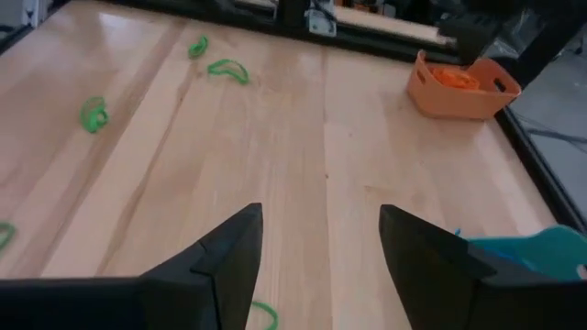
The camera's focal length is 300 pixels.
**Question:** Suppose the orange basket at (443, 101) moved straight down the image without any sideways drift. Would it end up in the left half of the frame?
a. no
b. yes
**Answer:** a

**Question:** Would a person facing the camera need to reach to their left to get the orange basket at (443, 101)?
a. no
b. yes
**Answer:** b

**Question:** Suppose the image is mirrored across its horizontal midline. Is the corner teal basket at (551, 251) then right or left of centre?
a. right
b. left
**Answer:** a

